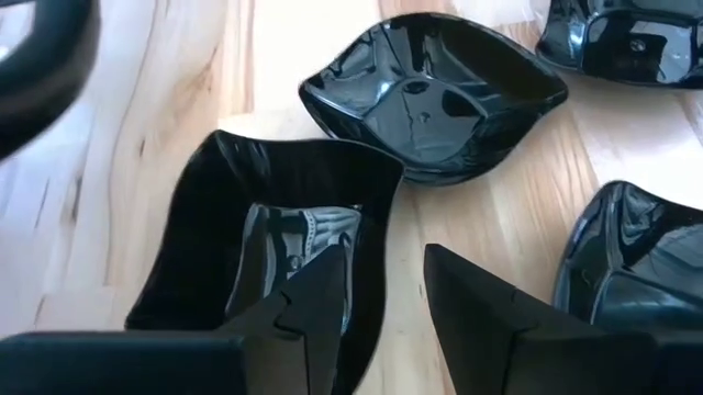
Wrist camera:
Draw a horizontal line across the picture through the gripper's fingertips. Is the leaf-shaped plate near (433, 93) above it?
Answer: yes
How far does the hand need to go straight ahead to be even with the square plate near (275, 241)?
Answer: approx. 5.0 cm
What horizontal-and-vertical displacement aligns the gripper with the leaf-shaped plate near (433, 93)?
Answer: right 2.8 cm, then up 4.6 cm
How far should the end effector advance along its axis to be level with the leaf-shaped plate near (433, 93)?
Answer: approx. 8.1 cm
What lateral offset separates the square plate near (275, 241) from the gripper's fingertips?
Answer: left 4.6 cm
